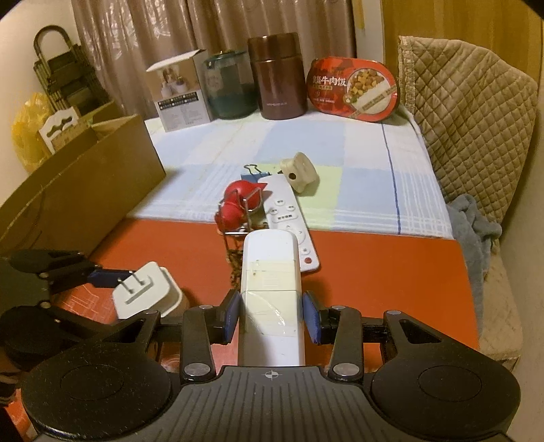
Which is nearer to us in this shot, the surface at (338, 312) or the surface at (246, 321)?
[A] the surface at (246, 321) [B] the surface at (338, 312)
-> B
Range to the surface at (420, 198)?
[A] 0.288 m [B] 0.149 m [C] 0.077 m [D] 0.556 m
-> A
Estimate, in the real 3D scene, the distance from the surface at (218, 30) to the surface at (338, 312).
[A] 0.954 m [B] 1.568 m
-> B
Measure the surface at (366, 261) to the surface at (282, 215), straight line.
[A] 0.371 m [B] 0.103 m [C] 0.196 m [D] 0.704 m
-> B
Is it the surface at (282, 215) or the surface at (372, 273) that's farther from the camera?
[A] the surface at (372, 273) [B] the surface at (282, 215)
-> B
